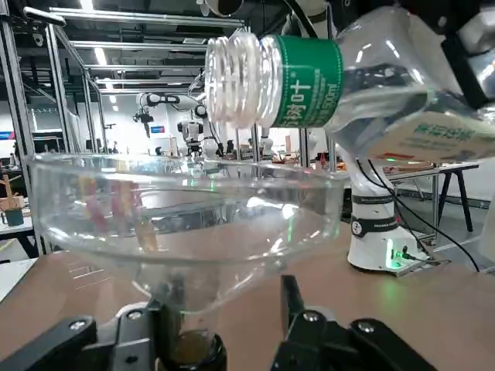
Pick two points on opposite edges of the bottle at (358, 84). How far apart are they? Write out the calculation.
Real span ≈ 16.1 cm
Endpoints: (206, 84), (442, 84)
Apparent span = 442 − 206 = 236 px
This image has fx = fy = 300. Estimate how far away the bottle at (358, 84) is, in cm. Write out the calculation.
Distance from the camera = focal length × real span ÷ apparent span = 300 × 16.1 ÷ 236 = 20.5 cm
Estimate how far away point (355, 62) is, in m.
0.206
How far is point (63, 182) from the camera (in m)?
0.095
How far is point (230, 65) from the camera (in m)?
0.198
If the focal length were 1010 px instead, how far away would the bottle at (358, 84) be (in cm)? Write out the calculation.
Distance from the camera = focal length × real span ÷ apparent span = 1010 × 16.1 ÷ 236 = 68.9 cm
